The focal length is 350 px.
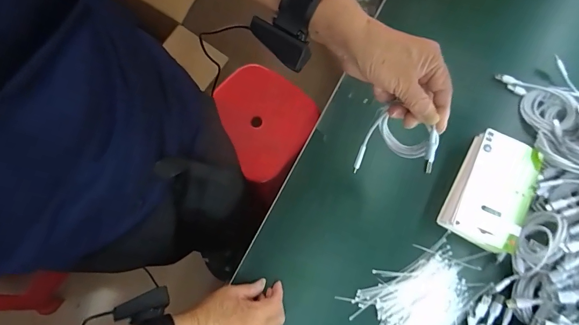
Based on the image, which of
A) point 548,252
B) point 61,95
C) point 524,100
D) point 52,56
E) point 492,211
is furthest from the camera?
point 524,100

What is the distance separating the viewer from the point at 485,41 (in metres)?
1.07

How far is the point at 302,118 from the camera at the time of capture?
956mm

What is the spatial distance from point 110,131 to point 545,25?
1106 mm

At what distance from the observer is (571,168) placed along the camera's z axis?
20.37 inches

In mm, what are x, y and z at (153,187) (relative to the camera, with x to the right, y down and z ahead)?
(-169, 32, 445)

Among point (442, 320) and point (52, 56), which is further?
point (442, 320)

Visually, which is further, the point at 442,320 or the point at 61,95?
the point at 442,320

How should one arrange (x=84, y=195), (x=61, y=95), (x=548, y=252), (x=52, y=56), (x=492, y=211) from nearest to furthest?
(x=52, y=56) < (x=61, y=95) < (x=84, y=195) < (x=548, y=252) < (x=492, y=211)

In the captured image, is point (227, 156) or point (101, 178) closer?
point (101, 178)

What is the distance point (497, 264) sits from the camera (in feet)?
1.84

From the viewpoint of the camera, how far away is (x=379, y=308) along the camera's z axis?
552 mm

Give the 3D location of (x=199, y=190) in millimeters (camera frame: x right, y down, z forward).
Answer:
(-141, 44, 559)

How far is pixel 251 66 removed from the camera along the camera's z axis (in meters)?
1.01

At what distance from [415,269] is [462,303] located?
0.09 metres

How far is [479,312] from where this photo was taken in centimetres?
54.1

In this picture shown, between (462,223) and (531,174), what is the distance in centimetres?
13.8

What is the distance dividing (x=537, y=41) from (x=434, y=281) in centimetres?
81.1

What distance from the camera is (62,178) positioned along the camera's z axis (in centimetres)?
26.8

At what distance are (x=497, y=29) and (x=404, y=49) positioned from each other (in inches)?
34.71

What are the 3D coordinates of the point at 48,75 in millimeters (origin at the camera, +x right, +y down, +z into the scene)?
(-136, -49, 205)

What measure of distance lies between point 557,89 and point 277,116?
0.62 meters

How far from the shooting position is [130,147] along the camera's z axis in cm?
36.6
